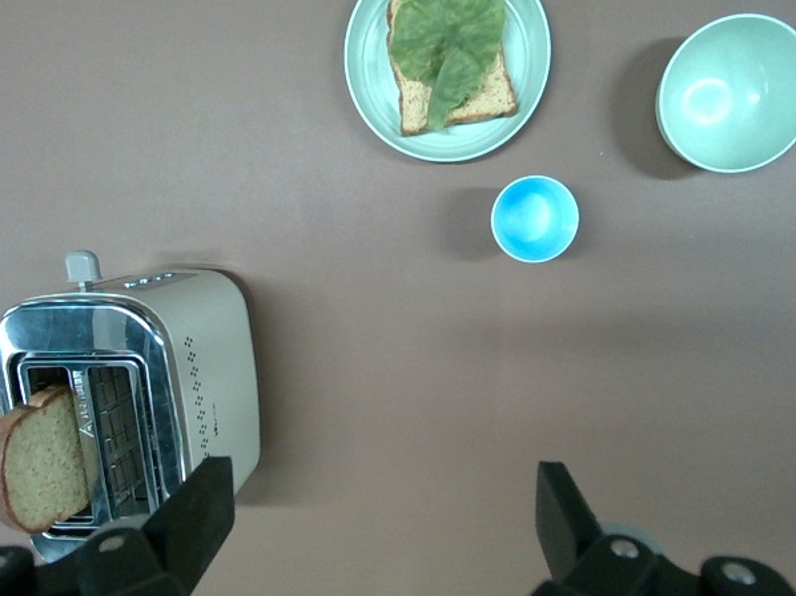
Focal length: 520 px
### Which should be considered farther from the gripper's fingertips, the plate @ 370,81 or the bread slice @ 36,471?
the plate

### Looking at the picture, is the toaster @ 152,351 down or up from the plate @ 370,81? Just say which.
down

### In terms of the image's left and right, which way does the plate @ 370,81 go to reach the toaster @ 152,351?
left

